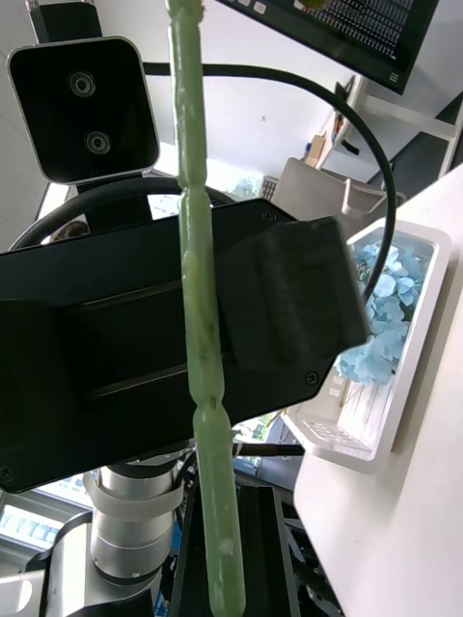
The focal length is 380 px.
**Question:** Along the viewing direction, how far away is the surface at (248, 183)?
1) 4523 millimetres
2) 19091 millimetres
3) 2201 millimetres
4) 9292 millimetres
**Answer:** 1

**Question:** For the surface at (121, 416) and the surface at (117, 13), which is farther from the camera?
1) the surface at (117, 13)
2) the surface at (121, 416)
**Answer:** 1

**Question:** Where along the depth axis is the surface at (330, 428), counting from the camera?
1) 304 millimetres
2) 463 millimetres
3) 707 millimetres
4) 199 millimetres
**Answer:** 3

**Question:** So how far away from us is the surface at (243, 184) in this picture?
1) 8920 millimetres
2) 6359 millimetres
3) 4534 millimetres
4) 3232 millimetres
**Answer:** 3

